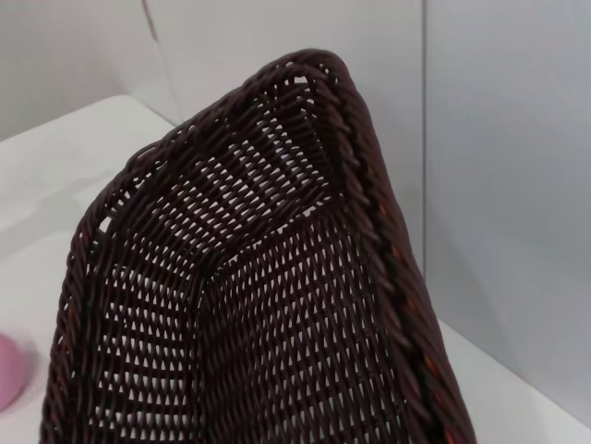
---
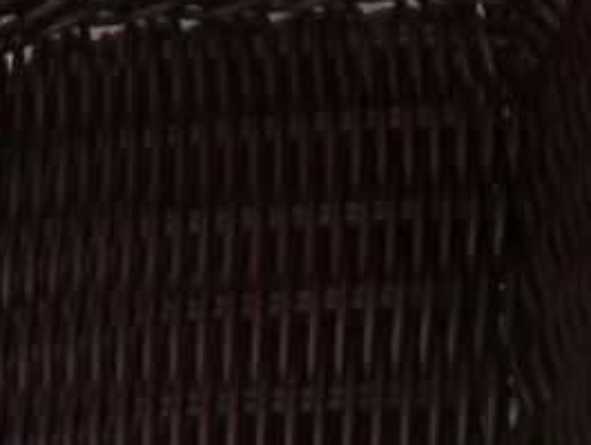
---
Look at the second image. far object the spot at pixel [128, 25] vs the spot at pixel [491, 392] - the spot at pixel [128, 25]
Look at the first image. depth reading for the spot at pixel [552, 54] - 25 cm
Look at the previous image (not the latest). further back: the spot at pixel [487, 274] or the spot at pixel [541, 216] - the spot at pixel [487, 274]
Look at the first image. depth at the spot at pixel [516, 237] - 32 cm
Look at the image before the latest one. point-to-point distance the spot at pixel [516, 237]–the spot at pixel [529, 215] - 2 cm
